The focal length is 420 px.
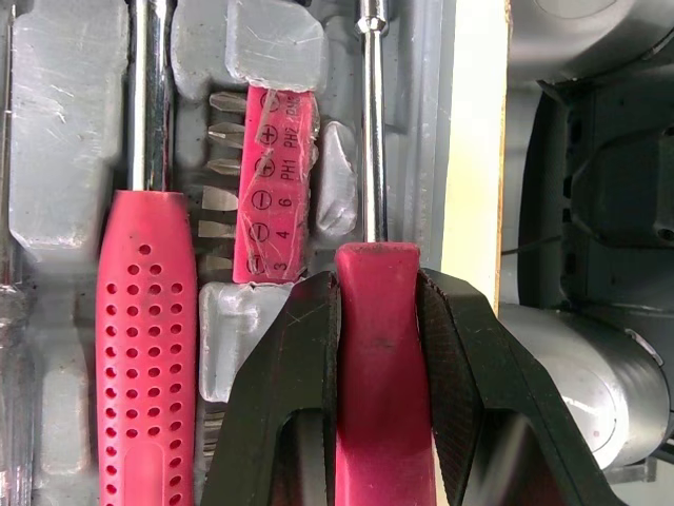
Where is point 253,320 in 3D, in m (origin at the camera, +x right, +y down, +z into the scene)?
(-0.021, 0.017, 0.101)

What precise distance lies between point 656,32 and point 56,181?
0.282 metres

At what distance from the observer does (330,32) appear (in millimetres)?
109

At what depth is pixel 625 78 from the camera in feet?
0.764

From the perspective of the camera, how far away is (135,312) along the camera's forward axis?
0.301ft

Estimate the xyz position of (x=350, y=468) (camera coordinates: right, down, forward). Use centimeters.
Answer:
(0.2, 4.1, 7.7)

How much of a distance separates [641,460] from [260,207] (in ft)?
0.875

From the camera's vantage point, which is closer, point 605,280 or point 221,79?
point 221,79

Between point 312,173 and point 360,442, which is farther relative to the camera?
point 312,173

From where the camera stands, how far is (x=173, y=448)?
0.096 metres

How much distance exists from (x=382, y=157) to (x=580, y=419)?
18.1 centimetres

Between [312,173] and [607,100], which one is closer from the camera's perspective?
[312,173]

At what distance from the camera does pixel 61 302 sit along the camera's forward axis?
96 millimetres

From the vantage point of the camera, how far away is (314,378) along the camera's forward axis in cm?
6.1

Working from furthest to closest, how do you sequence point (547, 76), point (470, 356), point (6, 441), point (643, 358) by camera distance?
point (547, 76) > point (643, 358) > point (6, 441) > point (470, 356)

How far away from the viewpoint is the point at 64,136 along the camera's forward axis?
8.9cm

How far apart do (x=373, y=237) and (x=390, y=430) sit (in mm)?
46

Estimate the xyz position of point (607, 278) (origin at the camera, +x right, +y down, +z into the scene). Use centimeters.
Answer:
(15.4, 1.6, 23.7)

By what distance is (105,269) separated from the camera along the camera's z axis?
0.090m

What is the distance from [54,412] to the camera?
9.6 centimetres

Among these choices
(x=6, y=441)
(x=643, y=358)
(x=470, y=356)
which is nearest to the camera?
(x=470, y=356)

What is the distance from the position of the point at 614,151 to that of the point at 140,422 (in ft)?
0.851

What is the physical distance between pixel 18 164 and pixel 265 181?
5.2cm
